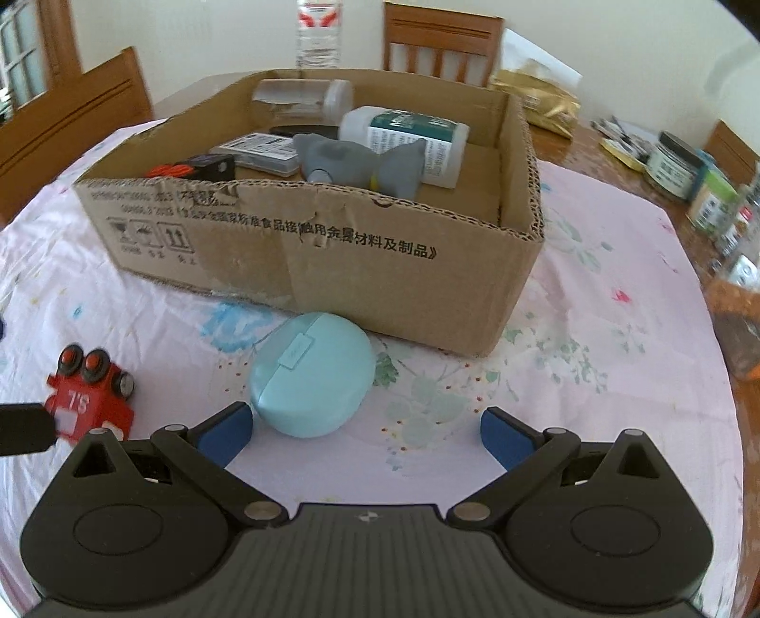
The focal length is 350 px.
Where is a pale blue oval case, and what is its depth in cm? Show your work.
Location: (312, 375)
Endpoints: (266, 421), (357, 326)
Size in pixels = √((357 - 266)² + (421 - 326)²) = 132 px
True size ≈ 5.6 cm
Distance from the camera = focal length · true size / size in pixels = 350 · 5.6 / 132 = 14.8 cm
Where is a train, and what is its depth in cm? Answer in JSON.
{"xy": [90, 401], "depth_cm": 11.7}
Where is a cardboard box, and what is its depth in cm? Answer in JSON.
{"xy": [380, 265], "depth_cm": 13.2}
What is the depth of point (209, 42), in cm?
95.5
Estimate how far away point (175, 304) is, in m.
0.184
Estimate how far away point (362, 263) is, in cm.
13.4
